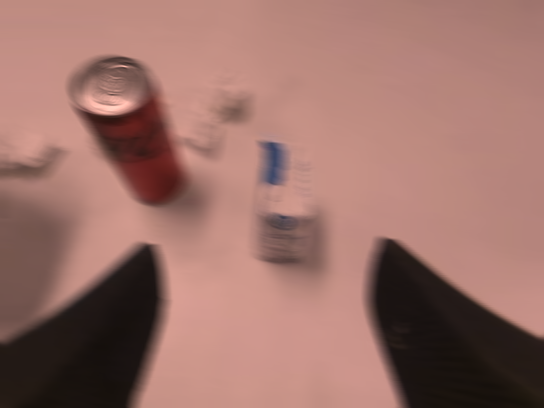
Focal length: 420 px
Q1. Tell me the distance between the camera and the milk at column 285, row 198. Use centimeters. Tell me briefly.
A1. 28.7 centimetres from the camera.

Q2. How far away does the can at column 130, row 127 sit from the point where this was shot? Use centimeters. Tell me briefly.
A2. 28.7 centimetres, roughly.

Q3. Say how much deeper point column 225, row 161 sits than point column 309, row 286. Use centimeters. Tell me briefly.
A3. About 5.7 centimetres.

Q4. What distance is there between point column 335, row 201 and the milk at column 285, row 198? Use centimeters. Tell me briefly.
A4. approx 12.0 centimetres

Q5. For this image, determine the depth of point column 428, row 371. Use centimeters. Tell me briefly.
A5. Looks like 8.7 centimetres.

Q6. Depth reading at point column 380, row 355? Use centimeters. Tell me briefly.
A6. Somewhere near 33.3 centimetres.

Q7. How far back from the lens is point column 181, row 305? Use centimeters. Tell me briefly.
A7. 34.8 centimetres from the camera.

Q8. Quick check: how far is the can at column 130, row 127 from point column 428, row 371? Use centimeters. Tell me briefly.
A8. 25.1 centimetres or so.

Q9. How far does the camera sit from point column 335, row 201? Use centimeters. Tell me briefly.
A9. Its depth is about 39.6 centimetres.

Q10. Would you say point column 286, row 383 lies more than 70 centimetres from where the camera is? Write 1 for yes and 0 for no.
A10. 0

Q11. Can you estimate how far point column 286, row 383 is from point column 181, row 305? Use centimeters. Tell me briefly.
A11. Roughly 10.4 centimetres.

